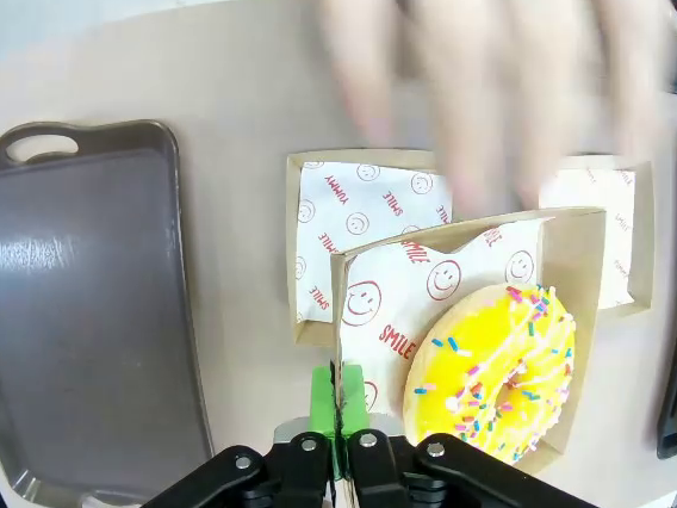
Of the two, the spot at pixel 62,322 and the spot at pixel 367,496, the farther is the spot at pixel 62,322.
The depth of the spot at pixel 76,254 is 0.334 m.
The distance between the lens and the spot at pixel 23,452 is 0.365 m.
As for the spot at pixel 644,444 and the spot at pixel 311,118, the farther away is the spot at pixel 644,444.
